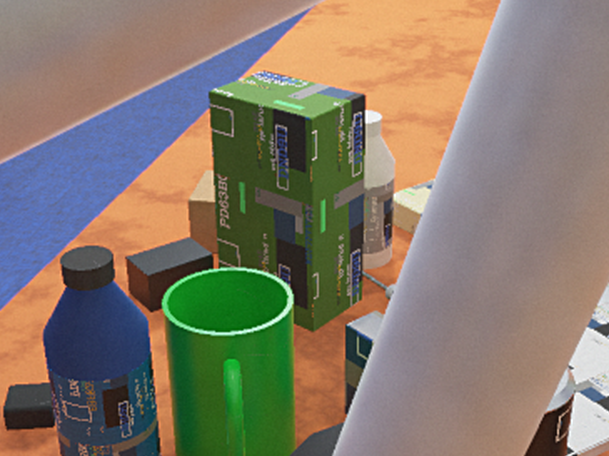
What's the 3D distance the mug at (231, 369) to the block at (164, 269), in meters?
0.251 meters
What's the 3D distance point (162, 383) to point (49, 423), in meters?
0.089 meters
What's the 3D distance point (498, 441) to point (149, 405), in meters?
0.320 meters
What's the 3D distance point (508, 361) to point (417, 122), in meters?
0.906 meters
What distance is the mug at (231, 369) from the camera at, in meters?
0.562 meters
